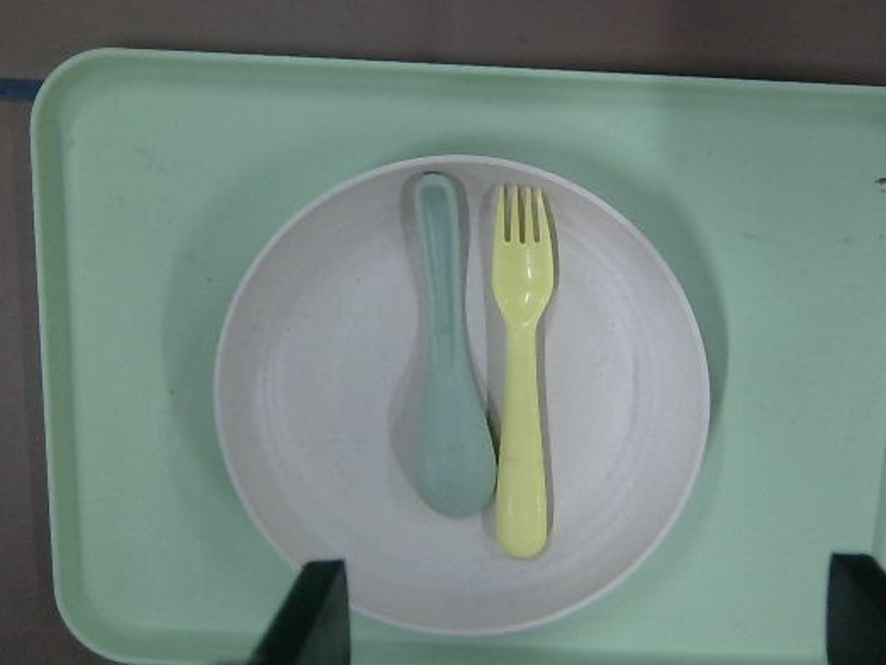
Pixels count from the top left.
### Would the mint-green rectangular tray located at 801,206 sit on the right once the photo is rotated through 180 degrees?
no

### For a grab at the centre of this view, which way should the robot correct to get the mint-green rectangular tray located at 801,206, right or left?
right

